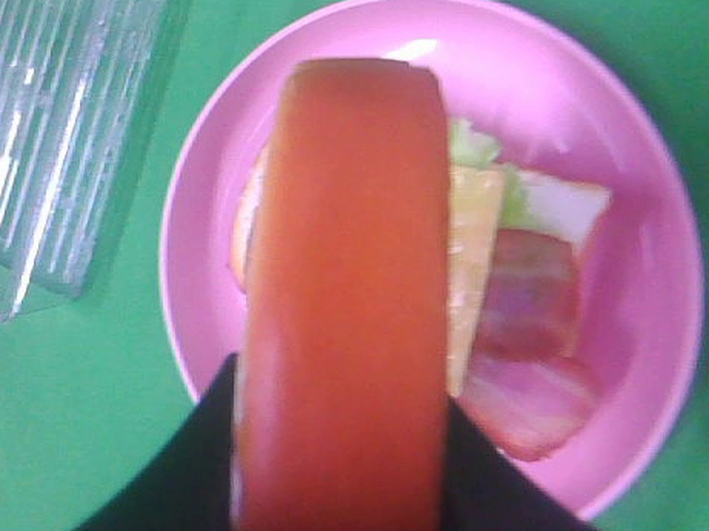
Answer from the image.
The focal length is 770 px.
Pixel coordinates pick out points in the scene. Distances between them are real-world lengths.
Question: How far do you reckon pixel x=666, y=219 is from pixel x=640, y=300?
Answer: 31 mm

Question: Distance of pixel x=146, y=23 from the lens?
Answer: 368 mm

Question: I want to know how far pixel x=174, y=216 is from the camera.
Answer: 326 mm

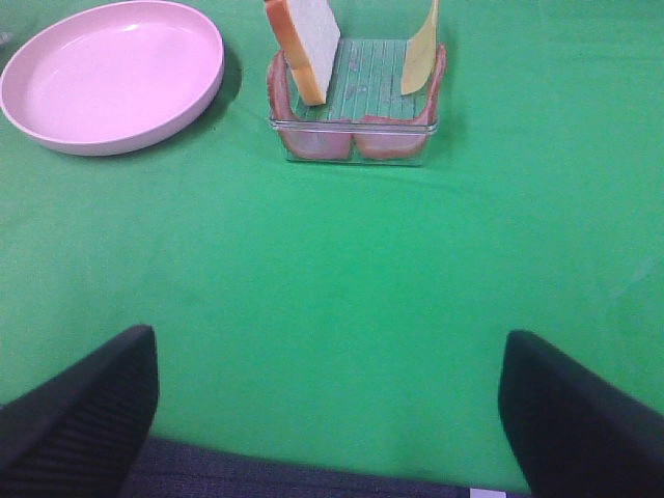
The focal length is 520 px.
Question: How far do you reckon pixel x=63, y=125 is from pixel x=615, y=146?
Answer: 480 mm

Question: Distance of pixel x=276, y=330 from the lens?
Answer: 354 mm

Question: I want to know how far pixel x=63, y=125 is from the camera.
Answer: 479 mm

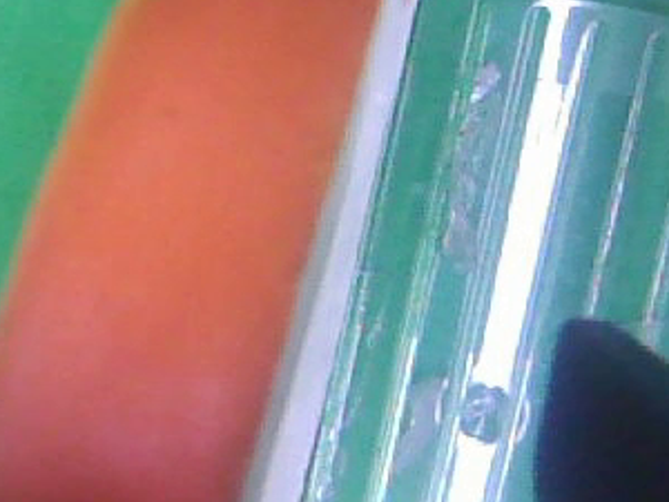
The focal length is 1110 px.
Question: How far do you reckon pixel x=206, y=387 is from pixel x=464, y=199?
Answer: 147 mm

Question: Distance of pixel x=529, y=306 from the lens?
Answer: 221 mm

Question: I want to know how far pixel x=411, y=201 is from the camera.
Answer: 214 mm

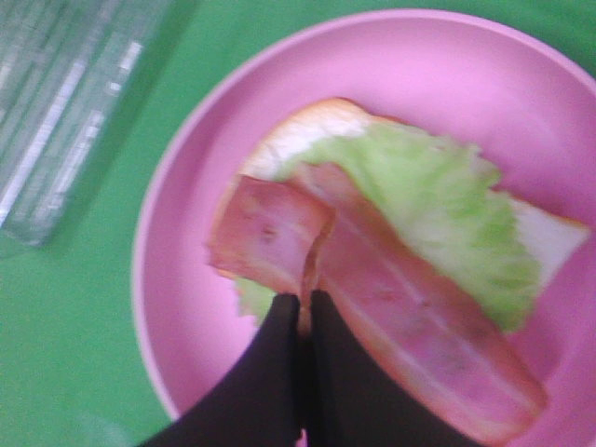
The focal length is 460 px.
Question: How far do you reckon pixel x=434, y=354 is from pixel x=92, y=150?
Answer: 197 mm

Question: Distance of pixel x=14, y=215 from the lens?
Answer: 246 mm

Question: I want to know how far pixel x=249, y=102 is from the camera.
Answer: 215 mm

